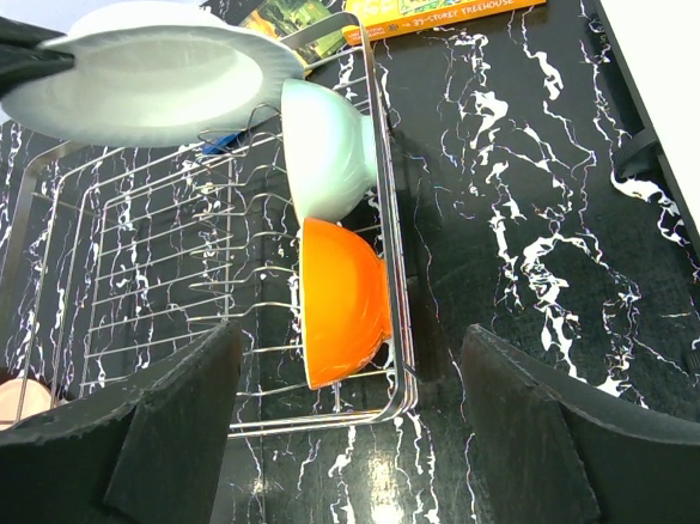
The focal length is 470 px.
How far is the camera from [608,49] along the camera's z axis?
38.1 centimetres

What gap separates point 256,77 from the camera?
343 mm

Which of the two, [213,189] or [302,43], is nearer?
[302,43]

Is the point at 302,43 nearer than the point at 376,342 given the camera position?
No

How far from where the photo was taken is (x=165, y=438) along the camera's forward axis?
9.2 cm

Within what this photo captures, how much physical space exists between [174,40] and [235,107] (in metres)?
0.07

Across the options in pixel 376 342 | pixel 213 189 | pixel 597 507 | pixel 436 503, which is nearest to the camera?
pixel 597 507

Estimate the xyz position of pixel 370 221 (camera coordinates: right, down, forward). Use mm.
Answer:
(18, -36, 422)

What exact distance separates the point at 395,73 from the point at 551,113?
161mm

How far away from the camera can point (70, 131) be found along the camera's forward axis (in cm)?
31.7

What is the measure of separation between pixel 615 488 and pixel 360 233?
14.44 inches

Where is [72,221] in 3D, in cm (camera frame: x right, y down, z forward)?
(-37.8, -5.4, 63.6)

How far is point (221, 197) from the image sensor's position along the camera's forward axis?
0.52 m

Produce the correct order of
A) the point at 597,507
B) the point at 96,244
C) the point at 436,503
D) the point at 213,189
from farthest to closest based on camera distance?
the point at 96,244, the point at 213,189, the point at 436,503, the point at 597,507

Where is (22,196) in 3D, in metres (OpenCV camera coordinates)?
(-0.349, -0.069, 0.497)

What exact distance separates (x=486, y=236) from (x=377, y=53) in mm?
242

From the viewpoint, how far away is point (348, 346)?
0.29 m

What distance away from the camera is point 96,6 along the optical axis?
662 millimetres

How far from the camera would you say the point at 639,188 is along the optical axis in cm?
33.6

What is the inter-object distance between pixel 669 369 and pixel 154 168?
22.54 inches

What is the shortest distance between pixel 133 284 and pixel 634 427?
0.56 meters

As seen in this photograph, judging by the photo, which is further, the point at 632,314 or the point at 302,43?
the point at 302,43

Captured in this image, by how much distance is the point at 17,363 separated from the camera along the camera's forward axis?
589 millimetres
